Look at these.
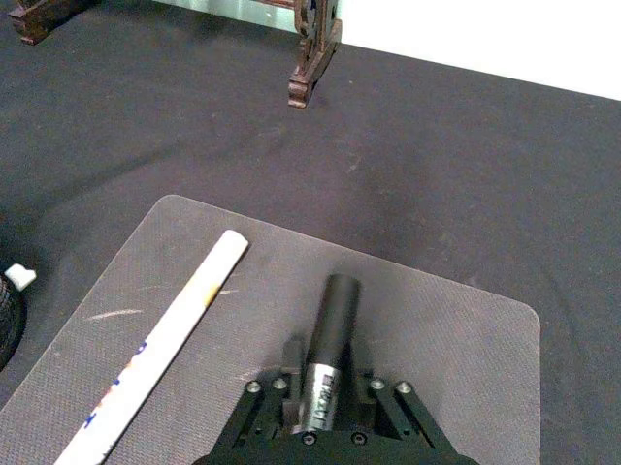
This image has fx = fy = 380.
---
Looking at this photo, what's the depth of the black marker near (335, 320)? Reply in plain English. Approximately 16.6 cm.
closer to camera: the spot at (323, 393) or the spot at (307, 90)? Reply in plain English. The spot at (323, 393) is the nearer one.
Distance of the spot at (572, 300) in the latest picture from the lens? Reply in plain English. The spot at (572, 300) in the latest picture sits about 20.4 cm away.
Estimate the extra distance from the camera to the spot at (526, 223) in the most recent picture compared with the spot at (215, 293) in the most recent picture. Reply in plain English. 3.3 cm farther.
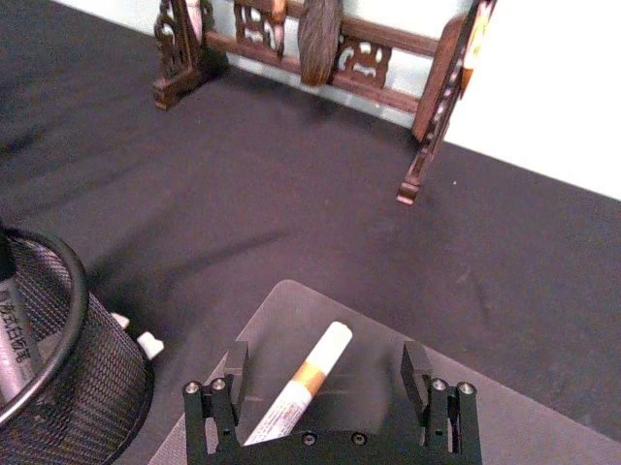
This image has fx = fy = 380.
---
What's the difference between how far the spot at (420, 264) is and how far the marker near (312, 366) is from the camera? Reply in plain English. It's 5.4 cm deeper.
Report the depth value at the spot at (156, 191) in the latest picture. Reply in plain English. 30.3 cm or so.
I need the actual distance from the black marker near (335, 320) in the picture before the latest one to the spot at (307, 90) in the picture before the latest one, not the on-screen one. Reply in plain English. It comes to 18.7 cm.
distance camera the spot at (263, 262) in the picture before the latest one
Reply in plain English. Maybe 21.4 cm.
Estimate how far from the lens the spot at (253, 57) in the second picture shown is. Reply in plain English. Its depth is about 33.5 cm.
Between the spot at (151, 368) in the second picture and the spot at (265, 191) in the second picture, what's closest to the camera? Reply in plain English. It looks like the spot at (151, 368) in the second picture is nearer.
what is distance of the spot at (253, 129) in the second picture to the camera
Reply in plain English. About 35.8 cm from the camera.
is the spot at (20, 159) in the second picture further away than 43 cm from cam Nope.
